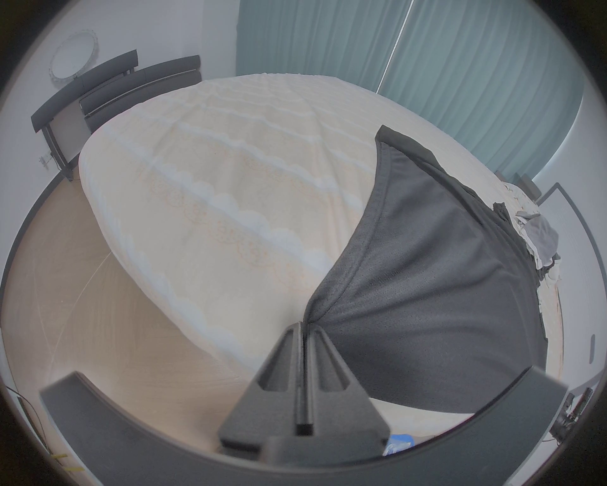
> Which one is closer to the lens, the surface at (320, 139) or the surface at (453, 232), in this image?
the surface at (453, 232)
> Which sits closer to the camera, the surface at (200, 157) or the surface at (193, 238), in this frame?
The surface at (193, 238) is closer to the camera.
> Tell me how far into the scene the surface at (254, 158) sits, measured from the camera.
About 16 centimeters from the camera.
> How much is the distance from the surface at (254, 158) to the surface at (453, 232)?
It's about 24 centimeters.
